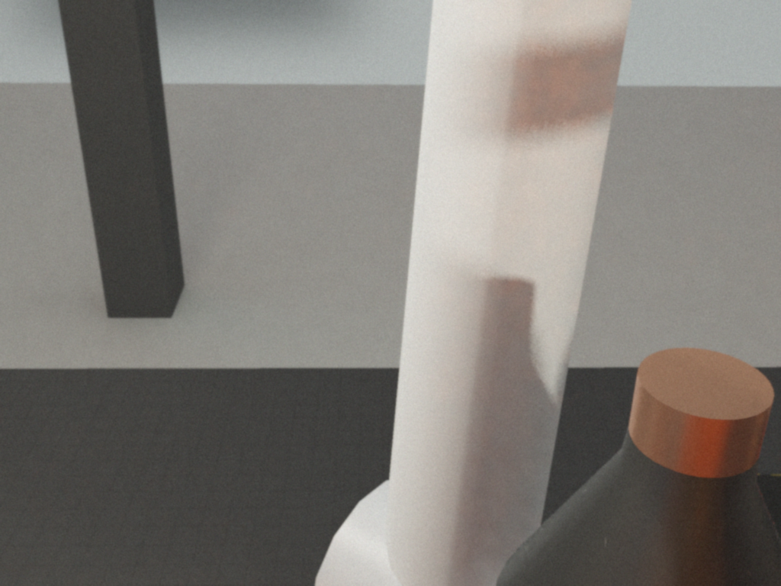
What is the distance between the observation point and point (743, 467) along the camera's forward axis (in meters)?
0.202

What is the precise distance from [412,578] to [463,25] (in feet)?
0.749

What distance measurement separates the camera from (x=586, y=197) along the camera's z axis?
1.052 feet

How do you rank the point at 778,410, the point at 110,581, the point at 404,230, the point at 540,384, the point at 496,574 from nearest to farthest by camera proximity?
the point at 540,384 → the point at 496,574 → the point at 110,581 → the point at 778,410 → the point at 404,230

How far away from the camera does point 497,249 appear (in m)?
0.316

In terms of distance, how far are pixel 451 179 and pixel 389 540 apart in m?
0.172

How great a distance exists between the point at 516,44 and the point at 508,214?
57 mm

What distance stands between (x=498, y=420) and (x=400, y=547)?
0.083 m

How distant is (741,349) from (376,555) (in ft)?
6.975

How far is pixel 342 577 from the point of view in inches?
15.96

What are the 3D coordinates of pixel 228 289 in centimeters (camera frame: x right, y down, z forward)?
(-46.9, -1.0, 258.8)

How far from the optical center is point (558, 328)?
33.7 cm

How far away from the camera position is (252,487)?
25.36 inches

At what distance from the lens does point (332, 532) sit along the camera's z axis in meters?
0.604

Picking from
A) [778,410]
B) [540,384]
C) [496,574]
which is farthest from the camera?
[778,410]

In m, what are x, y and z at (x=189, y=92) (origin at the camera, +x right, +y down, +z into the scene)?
(-0.999, -0.995, 4.449)

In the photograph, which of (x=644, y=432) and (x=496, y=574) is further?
(x=496, y=574)

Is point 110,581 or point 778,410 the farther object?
point 778,410

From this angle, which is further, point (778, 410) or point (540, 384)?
point (778, 410)

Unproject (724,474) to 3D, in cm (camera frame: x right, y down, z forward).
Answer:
(7.5, 4.1, 20.1)

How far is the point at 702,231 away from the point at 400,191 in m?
1.064

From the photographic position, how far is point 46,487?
64.1 cm

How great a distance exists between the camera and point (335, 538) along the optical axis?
0.413 metres
